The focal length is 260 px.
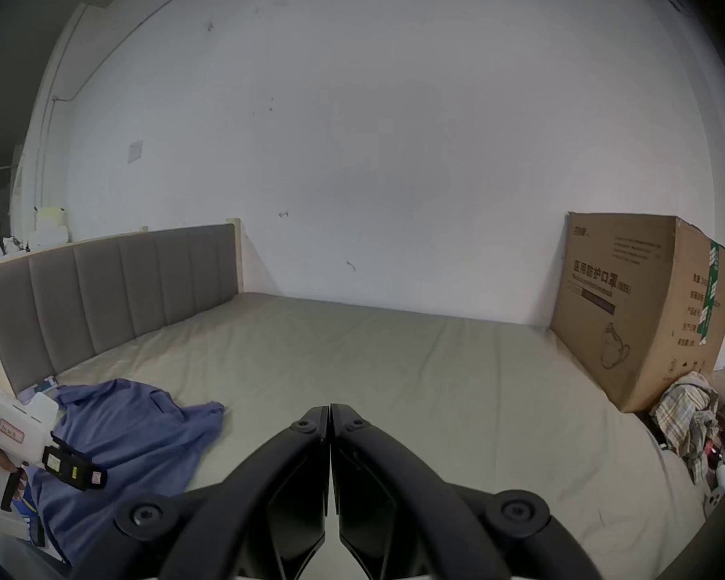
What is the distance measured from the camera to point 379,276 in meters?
1.08

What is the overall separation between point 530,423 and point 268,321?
84.5cm

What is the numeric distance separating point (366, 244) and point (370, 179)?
10.47 inches

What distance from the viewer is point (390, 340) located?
31.61 inches

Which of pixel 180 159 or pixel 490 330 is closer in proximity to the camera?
pixel 490 330

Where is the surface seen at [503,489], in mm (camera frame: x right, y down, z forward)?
(228, 302, 286)

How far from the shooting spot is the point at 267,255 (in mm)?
1178

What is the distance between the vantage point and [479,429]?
0.43 m

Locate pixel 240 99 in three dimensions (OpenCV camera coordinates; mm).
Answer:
(-594, -987, 996)

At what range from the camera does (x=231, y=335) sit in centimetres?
74.8

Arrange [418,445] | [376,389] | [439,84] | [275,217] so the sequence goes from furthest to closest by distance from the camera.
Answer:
[275,217] → [439,84] → [376,389] → [418,445]

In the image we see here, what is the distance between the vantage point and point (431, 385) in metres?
0.57

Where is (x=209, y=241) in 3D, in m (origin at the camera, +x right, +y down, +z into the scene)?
(-0.644, -0.212, 0.960)

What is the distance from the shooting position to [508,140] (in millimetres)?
809

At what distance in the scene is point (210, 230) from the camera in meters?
0.96

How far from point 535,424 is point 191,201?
172.9 cm

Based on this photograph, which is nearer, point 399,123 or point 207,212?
point 399,123

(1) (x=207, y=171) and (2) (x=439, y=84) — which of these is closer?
(2) (x=439, y=84)

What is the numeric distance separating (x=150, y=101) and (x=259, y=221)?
4.722 ft

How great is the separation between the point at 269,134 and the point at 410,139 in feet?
2.10

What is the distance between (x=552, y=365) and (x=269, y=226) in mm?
1248

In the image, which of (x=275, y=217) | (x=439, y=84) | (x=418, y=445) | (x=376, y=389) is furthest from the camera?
(x=275, y=217)

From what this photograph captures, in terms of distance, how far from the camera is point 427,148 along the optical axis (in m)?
0.90
